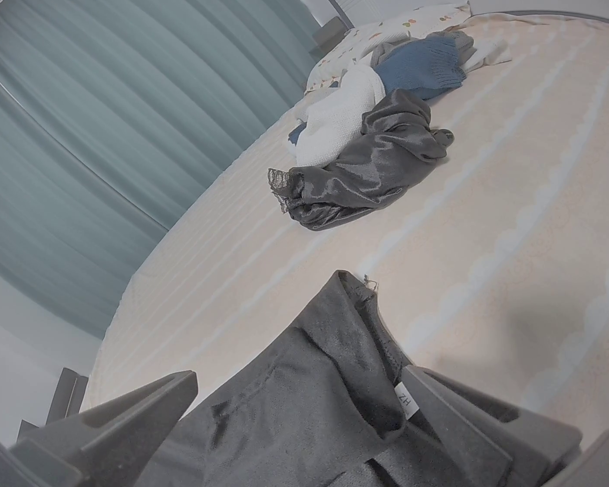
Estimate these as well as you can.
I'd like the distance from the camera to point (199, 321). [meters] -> 0.318 meters
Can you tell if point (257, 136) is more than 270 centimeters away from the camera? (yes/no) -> no
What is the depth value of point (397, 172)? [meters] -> 0.215 meters
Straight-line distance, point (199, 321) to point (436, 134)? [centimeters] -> 40.8 centimeters
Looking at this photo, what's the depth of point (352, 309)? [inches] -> 6.4 inches
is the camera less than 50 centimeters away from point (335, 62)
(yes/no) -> no
